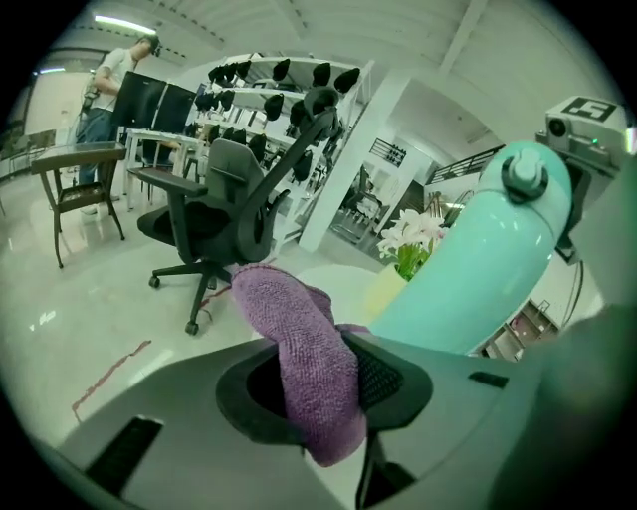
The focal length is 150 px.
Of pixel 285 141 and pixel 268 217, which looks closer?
pixel 268 217

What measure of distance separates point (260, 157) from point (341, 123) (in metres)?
0.802

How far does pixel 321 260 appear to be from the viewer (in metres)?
1.882

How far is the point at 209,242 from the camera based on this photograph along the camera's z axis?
1.601 ft

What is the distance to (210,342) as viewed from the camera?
0.585 m

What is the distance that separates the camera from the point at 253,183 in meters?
0.892

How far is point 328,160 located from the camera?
4.141 feet

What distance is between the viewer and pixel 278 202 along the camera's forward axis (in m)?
0.667

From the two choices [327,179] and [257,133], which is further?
[327,179]

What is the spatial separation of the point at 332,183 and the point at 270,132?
830 millimetres

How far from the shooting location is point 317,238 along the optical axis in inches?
75.72

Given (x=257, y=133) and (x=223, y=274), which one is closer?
(x=223, y=274)

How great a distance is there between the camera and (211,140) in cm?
126.9

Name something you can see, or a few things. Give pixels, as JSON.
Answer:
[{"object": "teal drink container", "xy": [478, 270]}, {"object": "cloth", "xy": [304, 364]}]

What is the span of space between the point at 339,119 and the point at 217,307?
165.3 centimetres

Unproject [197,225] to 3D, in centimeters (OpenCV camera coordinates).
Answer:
(-48.1, -11.9, 48.5)

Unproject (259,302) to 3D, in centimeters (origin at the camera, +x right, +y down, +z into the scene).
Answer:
(-3.1, 2.3, 7.1)

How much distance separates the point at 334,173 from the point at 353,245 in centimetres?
93.3
